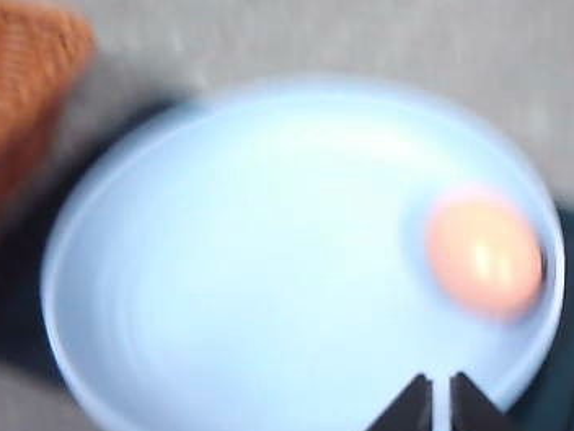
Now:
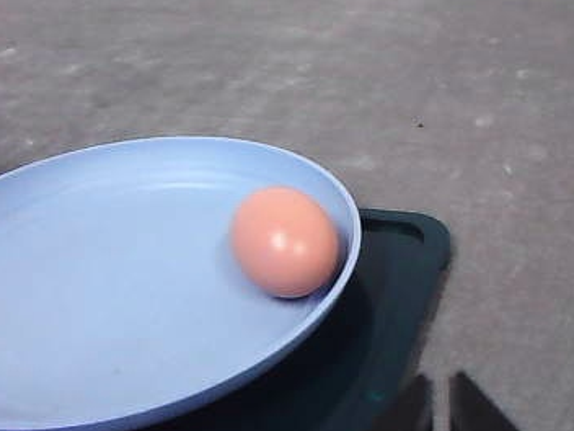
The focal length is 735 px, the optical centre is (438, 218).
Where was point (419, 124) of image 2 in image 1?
out of view
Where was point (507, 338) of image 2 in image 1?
out of view
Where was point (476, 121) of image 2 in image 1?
out of view
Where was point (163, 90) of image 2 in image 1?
out of view
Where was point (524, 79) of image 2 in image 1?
out of view
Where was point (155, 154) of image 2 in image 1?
[331, 104]
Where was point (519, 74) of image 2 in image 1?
out of view
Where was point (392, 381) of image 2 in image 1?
out of view
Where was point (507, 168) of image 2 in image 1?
out of view
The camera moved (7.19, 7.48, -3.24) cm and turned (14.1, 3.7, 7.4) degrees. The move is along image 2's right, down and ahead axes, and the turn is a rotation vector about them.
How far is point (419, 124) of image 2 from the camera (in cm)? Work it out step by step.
In image 1: out of view, so can't triangulate
Depth ≈ 47.2 cm
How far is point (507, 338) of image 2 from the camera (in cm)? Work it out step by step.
In image 1: out of view, so can't triangulate
Depth ≈ 30.3 cm
